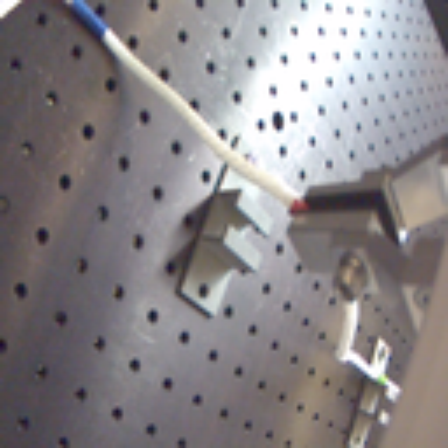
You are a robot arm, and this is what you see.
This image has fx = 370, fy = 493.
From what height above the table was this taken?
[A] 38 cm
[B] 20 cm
B
